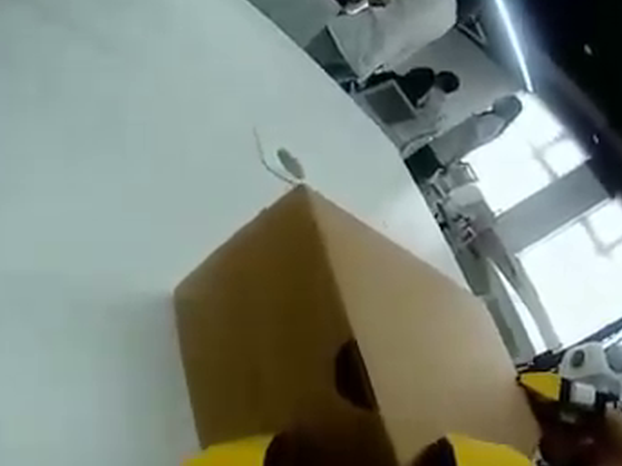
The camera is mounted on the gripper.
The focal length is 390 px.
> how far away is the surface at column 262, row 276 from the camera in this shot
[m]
0.14 metres.
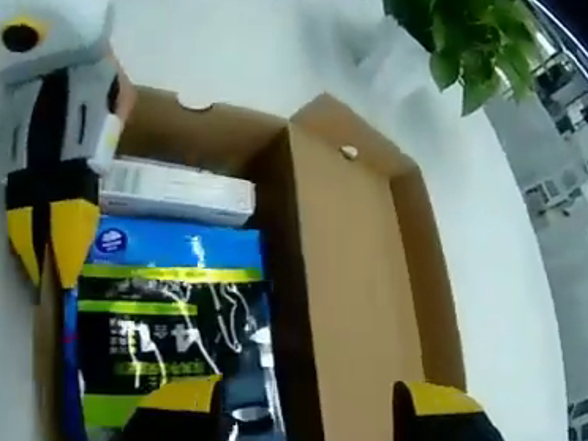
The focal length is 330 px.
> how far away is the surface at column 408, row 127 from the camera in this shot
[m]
0.44 metres.
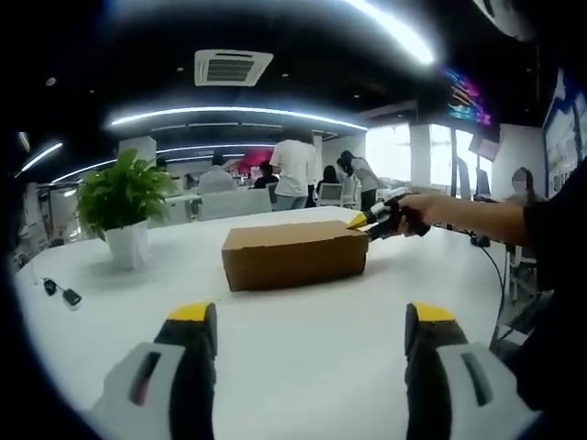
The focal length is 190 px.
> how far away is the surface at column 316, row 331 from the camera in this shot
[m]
0.25 metres.
